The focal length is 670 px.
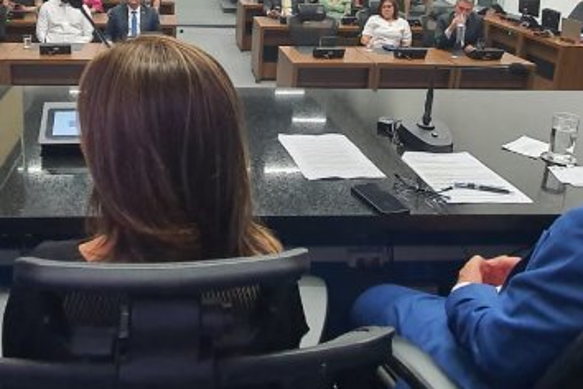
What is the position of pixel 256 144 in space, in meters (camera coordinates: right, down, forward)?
(-0.10, -0.13, 1.74)

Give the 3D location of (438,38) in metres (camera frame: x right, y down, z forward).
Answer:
(1.31, -1.43, 6.33)

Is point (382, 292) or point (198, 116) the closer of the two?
point (198, 116)

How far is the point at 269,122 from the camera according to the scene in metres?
1.93

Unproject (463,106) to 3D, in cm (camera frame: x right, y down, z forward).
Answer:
(56, -30, 235)

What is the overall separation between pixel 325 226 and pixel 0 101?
119cm

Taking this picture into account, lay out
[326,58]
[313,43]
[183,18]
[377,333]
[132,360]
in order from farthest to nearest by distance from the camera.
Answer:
1. [183,18]
2. [313,43]
3. [326,58]
4. [377,333]
5. [132,360]

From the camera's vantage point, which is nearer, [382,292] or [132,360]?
[132,360]

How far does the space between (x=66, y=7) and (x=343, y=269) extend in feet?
16.0

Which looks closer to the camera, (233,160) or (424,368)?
(233,160)

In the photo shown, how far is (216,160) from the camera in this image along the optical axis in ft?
2.80

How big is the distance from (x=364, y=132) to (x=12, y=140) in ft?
3.15

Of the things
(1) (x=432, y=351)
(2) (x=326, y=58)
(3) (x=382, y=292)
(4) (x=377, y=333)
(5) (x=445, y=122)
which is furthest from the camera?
(2) (x=326, y=58)

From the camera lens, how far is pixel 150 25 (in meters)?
5.63

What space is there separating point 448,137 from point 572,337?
33.6 inches

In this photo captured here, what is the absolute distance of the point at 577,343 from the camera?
949 millimetres

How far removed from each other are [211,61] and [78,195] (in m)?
0.63

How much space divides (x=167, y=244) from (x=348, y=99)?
149 cm

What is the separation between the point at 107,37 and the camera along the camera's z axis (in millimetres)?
5531

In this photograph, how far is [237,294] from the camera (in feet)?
2.21

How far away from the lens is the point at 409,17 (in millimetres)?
8600

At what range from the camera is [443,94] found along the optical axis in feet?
8.15

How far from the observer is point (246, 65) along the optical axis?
7878mm
